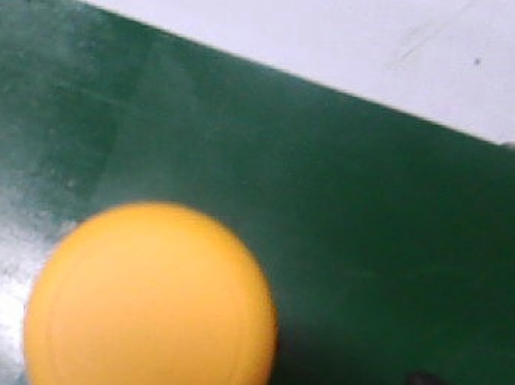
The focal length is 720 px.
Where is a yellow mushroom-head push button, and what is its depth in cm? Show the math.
Location: (147, 325)
Endpoints: (24, 335), (274, 335)
Apparent size = 274 - 24 = 250 px
Physical size ≈ 3.6 cm
Depth = focal length · physical size / apparent size = 720 · 3.6 / 250 = 10.4 cm
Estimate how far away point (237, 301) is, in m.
0.101
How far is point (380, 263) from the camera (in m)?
0.183
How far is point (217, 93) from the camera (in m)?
0.192
